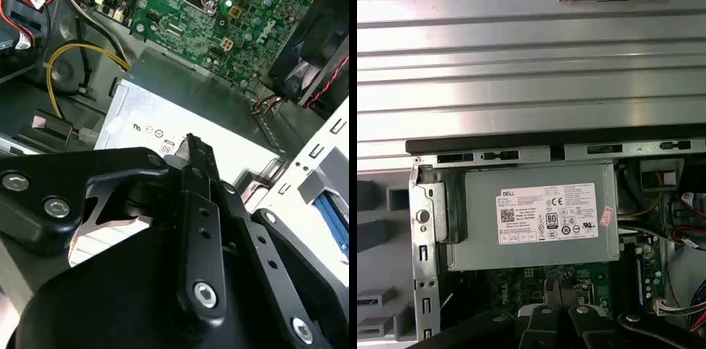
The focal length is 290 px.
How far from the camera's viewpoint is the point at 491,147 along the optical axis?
0.213 metres

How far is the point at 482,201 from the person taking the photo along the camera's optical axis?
223mm

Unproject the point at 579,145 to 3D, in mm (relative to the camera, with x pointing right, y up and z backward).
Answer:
(36, 22, -214)

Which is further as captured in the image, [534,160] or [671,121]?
[671,121]

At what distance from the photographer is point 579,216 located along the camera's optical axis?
222 mm

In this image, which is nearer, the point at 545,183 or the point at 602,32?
the point at 545,183

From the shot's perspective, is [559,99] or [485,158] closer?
[485,158]

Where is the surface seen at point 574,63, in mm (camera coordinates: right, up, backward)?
(59, 150, -387)

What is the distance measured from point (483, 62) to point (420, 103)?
0.328 ft

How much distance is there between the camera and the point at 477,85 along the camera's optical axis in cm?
38.7

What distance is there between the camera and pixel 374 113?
0.388 meters

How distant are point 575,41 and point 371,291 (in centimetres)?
42.1

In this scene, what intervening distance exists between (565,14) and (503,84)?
12.8 centimetres

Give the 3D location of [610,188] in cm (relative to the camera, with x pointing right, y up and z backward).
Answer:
(6.2, -1.1, -22.2)

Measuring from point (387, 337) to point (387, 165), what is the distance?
0.221m

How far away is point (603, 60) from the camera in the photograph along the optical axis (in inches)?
15.22

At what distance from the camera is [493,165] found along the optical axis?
0.217 metres

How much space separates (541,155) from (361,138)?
0.292 meters

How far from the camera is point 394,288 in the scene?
0.372 metres

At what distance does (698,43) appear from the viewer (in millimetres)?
386

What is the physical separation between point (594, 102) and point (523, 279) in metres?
0.248
